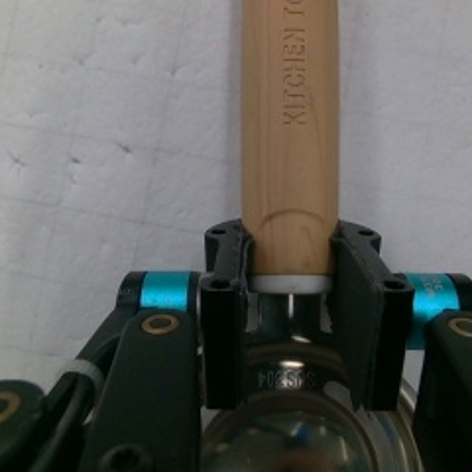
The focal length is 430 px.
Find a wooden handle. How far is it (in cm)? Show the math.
Position in the image: (290, 26)
Edge pixels: (242, 137), (337, 137)
Span in the image = 337 - 242 = 95 px
Physical span ~ 1.9 cm
Depth = focal length * physical span / span in the image = 430 * 1.9 / 95 = 8.6 cm
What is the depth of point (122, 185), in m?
0.12
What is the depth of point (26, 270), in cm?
11.4
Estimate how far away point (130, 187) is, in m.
0.12
